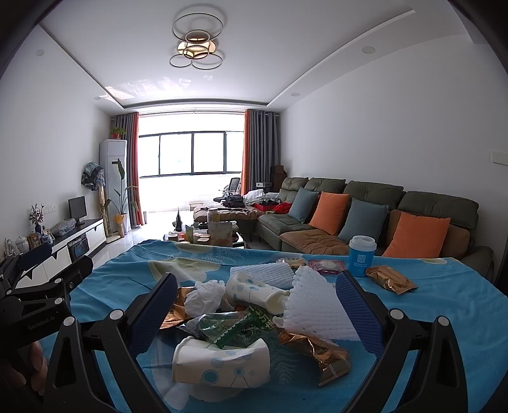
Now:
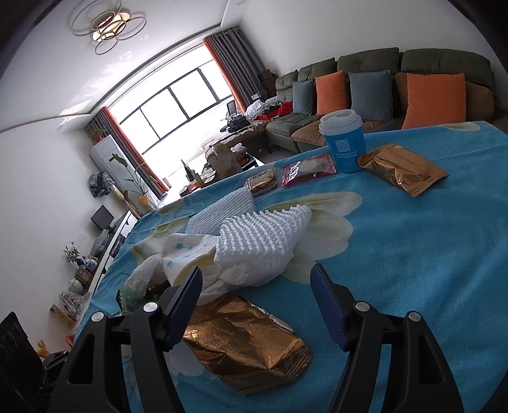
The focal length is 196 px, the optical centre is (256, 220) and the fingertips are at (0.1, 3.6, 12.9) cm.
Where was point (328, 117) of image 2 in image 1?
[358, 238]
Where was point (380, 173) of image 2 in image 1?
[378, 280]
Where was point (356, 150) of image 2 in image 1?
[367, 263]
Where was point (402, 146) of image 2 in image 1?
[392, 268]
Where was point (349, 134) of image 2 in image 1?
[368, 253]
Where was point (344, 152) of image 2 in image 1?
[360, 263]
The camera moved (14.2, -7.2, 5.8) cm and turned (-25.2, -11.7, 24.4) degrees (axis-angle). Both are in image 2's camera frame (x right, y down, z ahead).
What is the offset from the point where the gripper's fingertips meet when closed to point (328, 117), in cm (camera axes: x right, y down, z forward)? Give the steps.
In image 1: (358, 238)
Lens distortion: too large to triangulate
Estimated depth ≈ 21.3 cm
Right of the camera ≈ 9.3 cm
Down from the camera ≈ -13.2 cm
Offset = (right, down, depth) − fingertips = (9.3, -13.2, 21.3) − (0.1, 3.6, 12.9) = (9.2, -16.8, 8.4) cm
Is that point where the fingertips would close? no
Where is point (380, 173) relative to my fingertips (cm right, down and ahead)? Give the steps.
In image 1: (378, 280)
Lens distortion: too large to triangulate
Estimated depth ≈ 19.0 cm
Right of the camera ≈ 14.6 cm
Down from the camera ≈ -5.5 cm
Offset = (right, down, depth) − fingertips = (14.6, -5.5, 19.0) − (0.1, 3.6, 12.9) = (14.5, -9.1, 6.1) cm
Is that point where the fingertips would close? no
